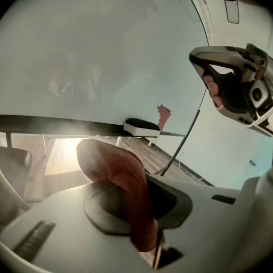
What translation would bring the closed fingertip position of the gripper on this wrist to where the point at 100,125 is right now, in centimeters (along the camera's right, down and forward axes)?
(-8.7, -7.8, 6.5)

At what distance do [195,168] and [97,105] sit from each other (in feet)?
8.749

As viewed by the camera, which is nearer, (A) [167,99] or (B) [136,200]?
(B) [136,200]

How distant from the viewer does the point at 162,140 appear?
229.3 centimetres

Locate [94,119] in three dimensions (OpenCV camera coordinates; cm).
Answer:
(-9.1, -3.7, 15.9)

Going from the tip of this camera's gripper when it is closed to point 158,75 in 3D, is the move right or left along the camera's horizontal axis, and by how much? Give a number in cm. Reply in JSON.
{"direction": "right", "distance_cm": 6.1}

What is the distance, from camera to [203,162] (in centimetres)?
178.0

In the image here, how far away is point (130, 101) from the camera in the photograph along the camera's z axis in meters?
0.193

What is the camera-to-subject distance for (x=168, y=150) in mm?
2211

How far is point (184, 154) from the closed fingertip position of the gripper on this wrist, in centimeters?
240.5

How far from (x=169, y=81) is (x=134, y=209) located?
1.118 ft

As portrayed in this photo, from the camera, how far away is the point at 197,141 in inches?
71.96

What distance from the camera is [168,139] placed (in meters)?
2.192

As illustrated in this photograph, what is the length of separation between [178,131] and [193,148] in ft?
6.153

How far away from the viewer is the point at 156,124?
317 mm

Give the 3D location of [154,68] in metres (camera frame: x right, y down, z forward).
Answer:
(0.050, -0.187, 0.177)

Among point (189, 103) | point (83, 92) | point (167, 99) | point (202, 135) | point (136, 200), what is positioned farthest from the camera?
point (202, 135)

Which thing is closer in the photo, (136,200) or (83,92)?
(136,200)

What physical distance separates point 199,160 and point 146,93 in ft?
8.108

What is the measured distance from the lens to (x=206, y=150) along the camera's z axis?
1719 mm

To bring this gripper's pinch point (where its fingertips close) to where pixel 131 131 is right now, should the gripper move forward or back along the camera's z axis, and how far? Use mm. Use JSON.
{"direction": "forward", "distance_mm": 75}

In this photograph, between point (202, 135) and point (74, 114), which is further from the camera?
point (202, 135)

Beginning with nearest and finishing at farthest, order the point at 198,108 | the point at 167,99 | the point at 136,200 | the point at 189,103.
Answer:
the point at 136,200 < the point at 167,99 < the point at 189,103 < the point at 198,108

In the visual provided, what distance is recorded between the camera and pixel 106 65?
0.381 feet

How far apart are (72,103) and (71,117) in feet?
0.087

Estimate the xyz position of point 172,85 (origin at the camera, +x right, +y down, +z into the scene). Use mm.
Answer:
(135, -192, 257)

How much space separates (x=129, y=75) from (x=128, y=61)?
0.101ft
